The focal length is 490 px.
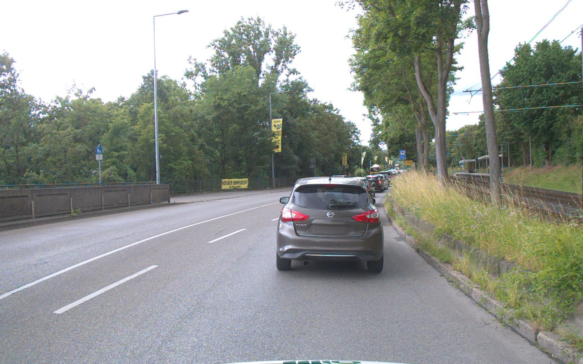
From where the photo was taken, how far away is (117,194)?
20.7 m

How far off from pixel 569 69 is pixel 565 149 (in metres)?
7.74

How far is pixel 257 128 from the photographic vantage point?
51.9 meters

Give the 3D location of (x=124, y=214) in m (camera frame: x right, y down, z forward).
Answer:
(-6.88, 1.34, 19.65)

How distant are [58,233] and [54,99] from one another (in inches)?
1150

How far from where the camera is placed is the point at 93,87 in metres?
37.1

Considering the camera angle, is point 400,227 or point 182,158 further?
point 182,158

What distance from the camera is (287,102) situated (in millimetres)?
62203

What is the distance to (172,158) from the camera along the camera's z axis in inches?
1535

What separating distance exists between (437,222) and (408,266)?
2.51 m

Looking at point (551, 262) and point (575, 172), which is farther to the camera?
point (575, 172)

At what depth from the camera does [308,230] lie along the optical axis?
765cm

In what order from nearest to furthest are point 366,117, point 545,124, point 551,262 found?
1. point 551,262
2. point 366,117
3. point 545,124

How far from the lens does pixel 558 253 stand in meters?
5.71

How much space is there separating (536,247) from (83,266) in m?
7.00

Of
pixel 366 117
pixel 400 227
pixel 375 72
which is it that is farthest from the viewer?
pixel 366 117

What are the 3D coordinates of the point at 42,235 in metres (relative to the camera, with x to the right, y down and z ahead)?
(-6.53, 1.38, 12.60)

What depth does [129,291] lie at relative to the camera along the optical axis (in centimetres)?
659

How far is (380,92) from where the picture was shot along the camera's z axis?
30303 millimetres

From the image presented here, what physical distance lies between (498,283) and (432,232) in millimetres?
4761

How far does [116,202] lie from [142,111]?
19.0 meters

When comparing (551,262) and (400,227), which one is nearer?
(551,262)

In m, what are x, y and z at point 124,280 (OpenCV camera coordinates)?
(-2.53, 1.43, 7.22)
